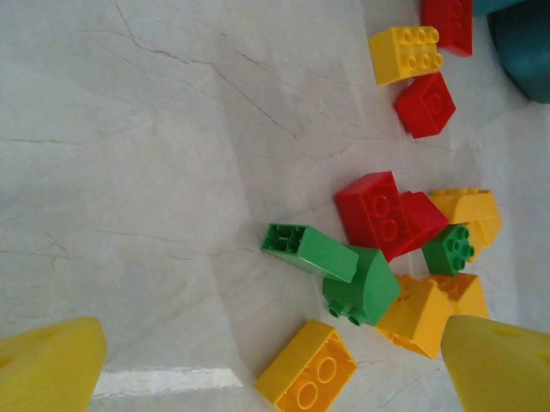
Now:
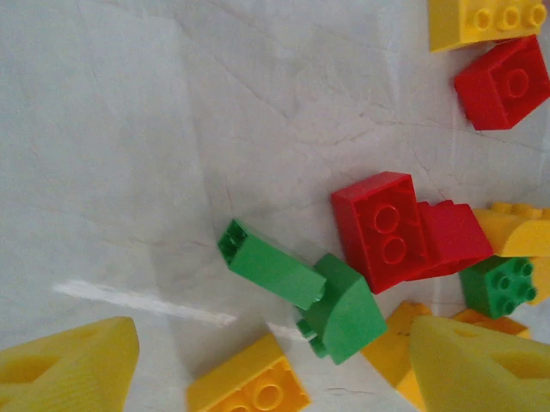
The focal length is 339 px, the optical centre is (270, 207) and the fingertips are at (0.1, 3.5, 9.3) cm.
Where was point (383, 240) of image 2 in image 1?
[382, 223]
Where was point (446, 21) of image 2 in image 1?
[387, 64]
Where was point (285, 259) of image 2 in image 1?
[332, 242]
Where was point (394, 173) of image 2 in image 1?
[376, 173]
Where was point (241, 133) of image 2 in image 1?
[267, 153]
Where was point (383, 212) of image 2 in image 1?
[379, 201]
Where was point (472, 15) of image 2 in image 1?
[405, 59]
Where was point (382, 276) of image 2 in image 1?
[386, 251]
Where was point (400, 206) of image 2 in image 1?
[388, 195]
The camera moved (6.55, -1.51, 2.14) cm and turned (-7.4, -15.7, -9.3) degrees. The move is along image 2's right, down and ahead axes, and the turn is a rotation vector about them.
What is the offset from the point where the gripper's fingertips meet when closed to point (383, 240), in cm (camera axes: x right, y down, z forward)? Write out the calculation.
Match in image 1: (382, 223)
Lens distortion: small
With the camera's turn undone = (382, 223) rotated by (7.4, 15.7, 9.3) degrees = (497, 207)
Shift in x = 497 - 383 = 114 px
Pixels from centre = 497 - 270 = 227 px
Depth = (focal length * move right - pixels from centre * move ahead) / shift = (339 * 6.55 - 227 * 2.14) / 114 = (2220.45 - 485.78) / 114 = 1734.67 / 114 = 15.2 cm
Right of the camera = (x - centre x) * depth / focal length = (383 - 270) * 15.2 / 339 = 5.1 cm
Down from the camera = (y - centre y) * depth / focal length = (240 - 207) * 15.2 / 339 = 1.5 cm
From the fingertips = (right, down, depth) - fingertips = (5.1, 1.5, 15.2) - (0.1, 3.5, 9.3) = (5.0, -2.0, 5.9) cm
Would closing now pinch that exact spot? no
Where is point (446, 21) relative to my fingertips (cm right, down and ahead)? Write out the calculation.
Match in image 1: (387, 64)
Lens distortion: small
With the camera's turn undone = (387, 64) rotated by (7.4, 15.7, 9.3) degrees = (552, 14)
Shift in x = 552 - 446 = 106 px
Pixels from centre = 552 - 270 = 282 px
Depth = (focal length * move right - pixels from centre * move ahead) / shift = (339 * 6.55 - 282 * 2.14) / 106 = (2220.45 - 603.48) / 106 = 1616.97 / 106 = 15.3 cm
Right of the camera ~ 8.1 cm
Down from the camera ~ -8.5 cm
From the fingertips = (right, down, depth) - fingertips = (8.1, -8.5, 15.3) - (0.1, 3.5, 9.3) = (8.0, -12.0, 6.0) cm
Would closing now pinch that exact spot? no
